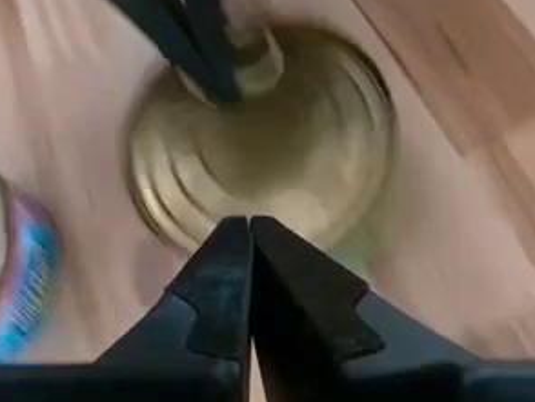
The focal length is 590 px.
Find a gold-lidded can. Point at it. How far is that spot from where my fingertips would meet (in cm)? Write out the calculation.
Where the fingertips would meet: pixel (254, 241), depth ≈ 10.9 cm
Gold-lidded can: pixel (282, 155), depth ≈ 18.3 cm
Ahead = object depth - fingertip depth = 18.3 - 10.9 = 7.4 cm
Right of the fingertips ≈ 1.6 cm
Down from the fingertips ≈ -1.4 cm
Total distance = √(ahead² + right² + down²) = √(7.4² + 1.6² + (-1.4)²) = 7.7 cm
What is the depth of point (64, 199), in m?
0.23
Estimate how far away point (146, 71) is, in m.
0.24
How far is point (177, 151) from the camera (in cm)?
19.3
